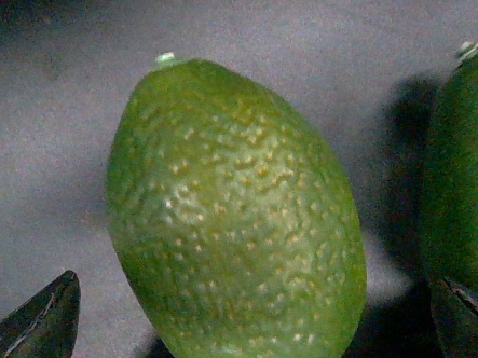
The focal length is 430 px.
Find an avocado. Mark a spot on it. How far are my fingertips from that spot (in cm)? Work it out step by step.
Where the fingertips would meet: at (254, 290), depth ≈ 10.0 cm
Avocado: at (237, 222), depth ≈ 7.9 cm
Ahead = object depth − fingertip depth = 7.9 − 10.0 = -2.1 cm
Right of the fingertips ≈ -0.5 cm
Down from the fingertips ≈ -1.7 cm
Distance = √(ahead² + right² + down²) = √((-2.1)² + (-0.5)² + (-1.7)²) = 2.7 cm
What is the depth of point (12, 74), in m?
0.124
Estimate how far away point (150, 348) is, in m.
0.139
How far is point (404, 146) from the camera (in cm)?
13.0
